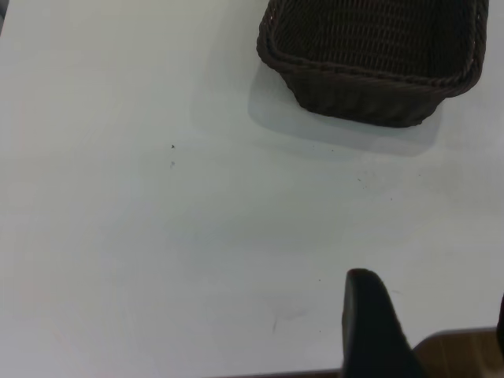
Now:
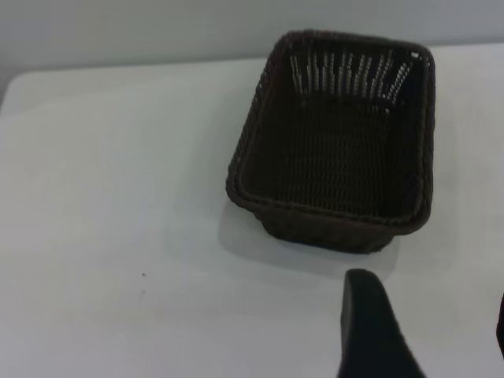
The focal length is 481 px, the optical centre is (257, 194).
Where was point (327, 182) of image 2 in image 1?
[366, 51]
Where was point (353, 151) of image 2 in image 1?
[397, 18]
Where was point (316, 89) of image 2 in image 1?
out of view
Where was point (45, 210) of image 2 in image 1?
[70, 79]
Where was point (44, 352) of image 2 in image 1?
[77, 215]
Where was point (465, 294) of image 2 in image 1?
out of view
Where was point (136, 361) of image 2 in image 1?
[167, 226]
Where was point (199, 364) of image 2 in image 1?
[229, 230]
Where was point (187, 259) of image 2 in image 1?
[215, 131]
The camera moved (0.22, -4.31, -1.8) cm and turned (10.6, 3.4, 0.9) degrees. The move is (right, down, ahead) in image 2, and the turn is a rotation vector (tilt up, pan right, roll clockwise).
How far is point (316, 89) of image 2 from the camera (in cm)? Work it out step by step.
In image 1: out of view, so can't triangulate
Estimated depth ≈ 66.6 cm
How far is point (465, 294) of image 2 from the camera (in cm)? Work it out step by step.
In image 1: out of view, so can't triangulate
Estimated depth ≈ 50.9 cm
